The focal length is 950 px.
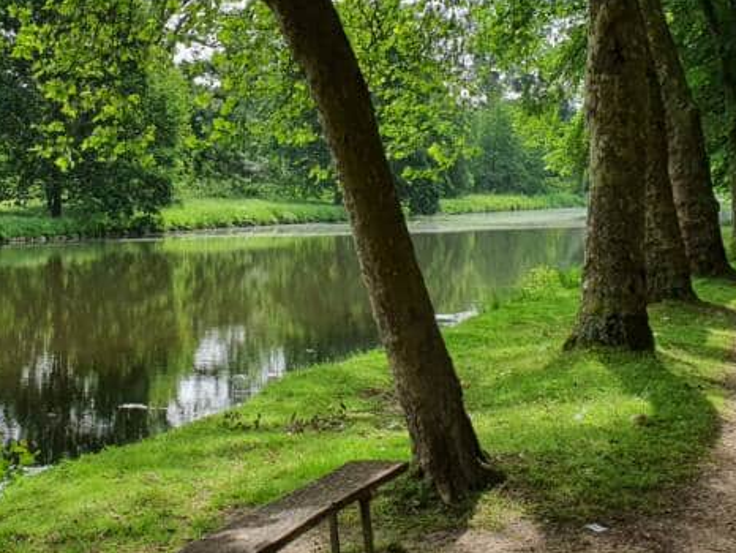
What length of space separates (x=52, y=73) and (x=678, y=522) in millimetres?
5781

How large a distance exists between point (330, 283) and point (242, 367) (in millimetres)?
10911

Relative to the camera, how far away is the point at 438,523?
6.01 m

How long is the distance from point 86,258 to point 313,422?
1036 inches

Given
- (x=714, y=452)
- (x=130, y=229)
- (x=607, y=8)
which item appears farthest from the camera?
(x=130, y=229)

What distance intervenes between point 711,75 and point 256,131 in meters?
16.2

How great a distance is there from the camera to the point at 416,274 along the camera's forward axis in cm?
616

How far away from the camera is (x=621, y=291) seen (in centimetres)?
1070

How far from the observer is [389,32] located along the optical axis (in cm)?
1178

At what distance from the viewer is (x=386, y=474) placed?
211 inches

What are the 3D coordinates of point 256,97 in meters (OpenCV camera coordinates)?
(-1.22, -1.96, 10.22)

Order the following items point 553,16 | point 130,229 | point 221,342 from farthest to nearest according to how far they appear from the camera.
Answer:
point 130,229 → point 553,16 → point 221,342

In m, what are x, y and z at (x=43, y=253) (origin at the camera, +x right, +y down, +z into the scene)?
(-12.78, -0.89, 36.16)

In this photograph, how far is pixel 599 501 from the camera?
635 cm

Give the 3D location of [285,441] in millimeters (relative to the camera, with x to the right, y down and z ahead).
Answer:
(-785, 1519, 8854)

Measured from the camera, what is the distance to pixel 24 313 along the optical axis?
64.0ft

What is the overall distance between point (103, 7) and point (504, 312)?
34.9ft

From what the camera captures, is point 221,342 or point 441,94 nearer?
point 441,94

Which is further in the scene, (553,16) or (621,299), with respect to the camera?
(553,16)

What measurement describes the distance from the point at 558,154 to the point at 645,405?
72.3 feet

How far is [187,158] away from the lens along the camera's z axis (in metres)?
12.6

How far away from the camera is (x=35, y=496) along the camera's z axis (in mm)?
7798
